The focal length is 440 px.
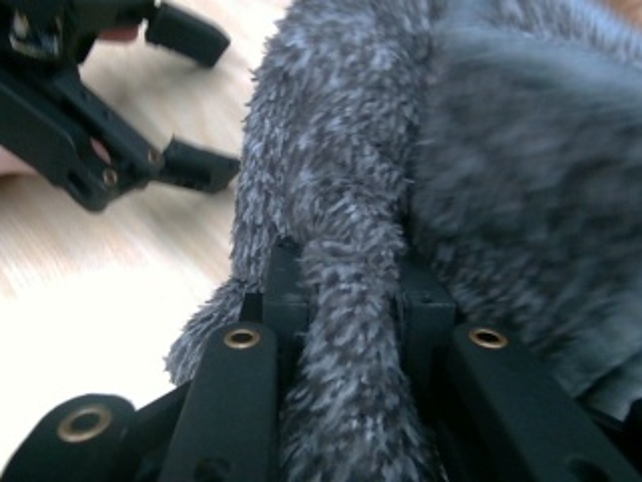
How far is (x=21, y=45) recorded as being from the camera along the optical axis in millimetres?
146

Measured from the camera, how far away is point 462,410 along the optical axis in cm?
6.8

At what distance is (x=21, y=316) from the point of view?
0.193 m

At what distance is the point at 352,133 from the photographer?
0.097 m

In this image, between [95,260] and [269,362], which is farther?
[95,260]

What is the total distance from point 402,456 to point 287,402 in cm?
1.9

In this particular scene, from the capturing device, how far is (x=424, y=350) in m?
0.078

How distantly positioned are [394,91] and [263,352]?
0.070 metres

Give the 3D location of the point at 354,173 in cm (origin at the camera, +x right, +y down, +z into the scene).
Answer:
(0.7, -1.4, 9.4)

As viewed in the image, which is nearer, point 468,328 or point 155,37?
point 468,328

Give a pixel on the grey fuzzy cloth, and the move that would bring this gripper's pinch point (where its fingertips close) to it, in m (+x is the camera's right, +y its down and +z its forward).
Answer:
[348, 302], offset (0.001, 0.004, -0.036)

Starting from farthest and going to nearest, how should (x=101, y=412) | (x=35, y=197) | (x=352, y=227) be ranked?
(x=35, y=197) > (x=352, y=227) > (x=101, y=412)

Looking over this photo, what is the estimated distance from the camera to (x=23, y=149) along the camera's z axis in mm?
155

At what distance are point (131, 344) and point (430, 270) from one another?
0.151 metres

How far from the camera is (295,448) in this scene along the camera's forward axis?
66mm

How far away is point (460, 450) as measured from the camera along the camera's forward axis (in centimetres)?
6.7

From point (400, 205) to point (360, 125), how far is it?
2.0 centimetres

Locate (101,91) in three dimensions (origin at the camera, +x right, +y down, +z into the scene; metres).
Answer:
(-0.126, -0.086, 0.243)
